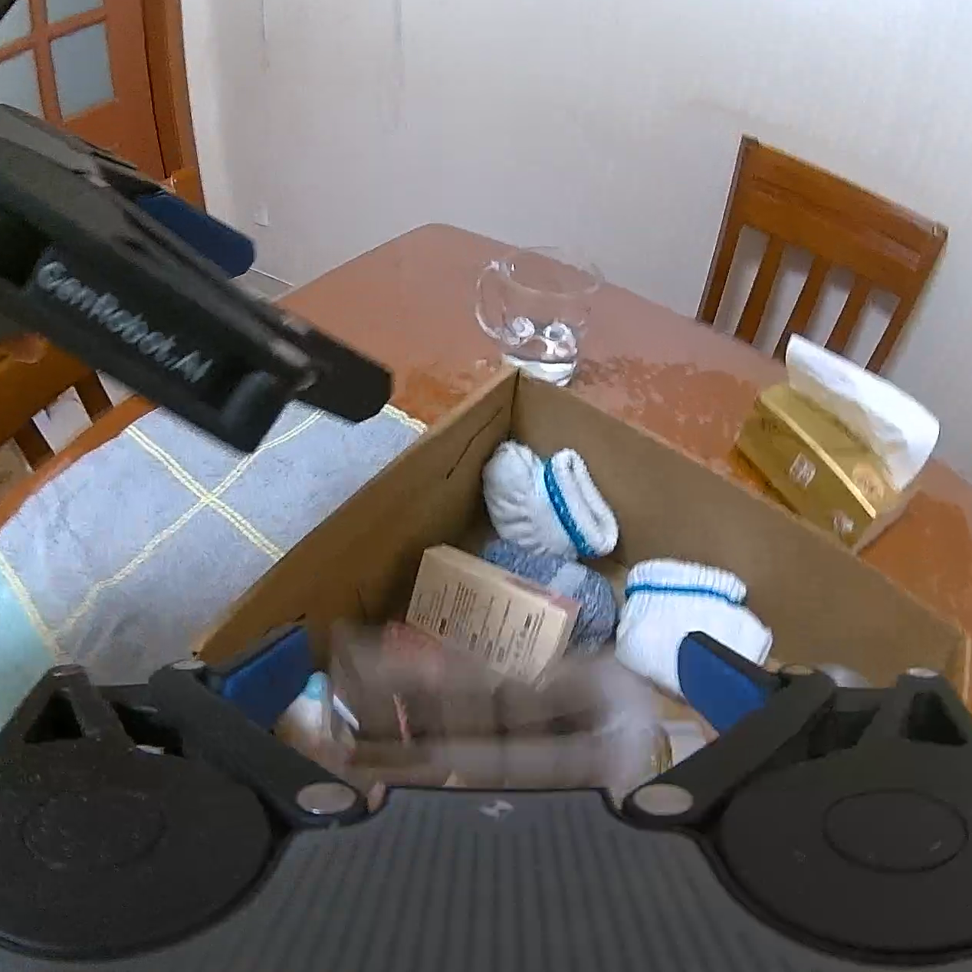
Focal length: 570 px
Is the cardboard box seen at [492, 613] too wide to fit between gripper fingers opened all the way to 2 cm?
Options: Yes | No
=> Yes
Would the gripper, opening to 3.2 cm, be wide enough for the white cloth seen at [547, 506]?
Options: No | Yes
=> No
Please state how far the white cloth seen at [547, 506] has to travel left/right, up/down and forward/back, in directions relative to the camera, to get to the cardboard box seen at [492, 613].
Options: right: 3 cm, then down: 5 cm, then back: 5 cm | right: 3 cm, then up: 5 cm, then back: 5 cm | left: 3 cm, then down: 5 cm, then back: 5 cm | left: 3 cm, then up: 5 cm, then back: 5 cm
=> left: 3 cm, then down: 5 cm, then back: 5 cm
